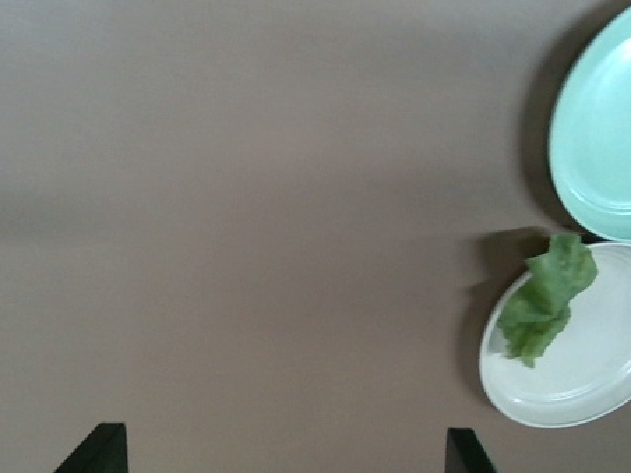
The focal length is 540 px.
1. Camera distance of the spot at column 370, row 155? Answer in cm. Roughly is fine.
It's 42 centimeters away.
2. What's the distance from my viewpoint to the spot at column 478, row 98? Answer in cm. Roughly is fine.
About 41 centimeters from the camera.
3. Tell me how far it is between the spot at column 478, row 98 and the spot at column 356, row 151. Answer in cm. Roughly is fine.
Somewhere around 10 centimeters.
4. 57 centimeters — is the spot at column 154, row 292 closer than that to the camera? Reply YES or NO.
YES.
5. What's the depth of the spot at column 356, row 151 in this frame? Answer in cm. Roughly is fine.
About 41 centimeters.
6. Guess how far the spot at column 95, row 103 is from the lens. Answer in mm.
Approximately 374 millimeters.
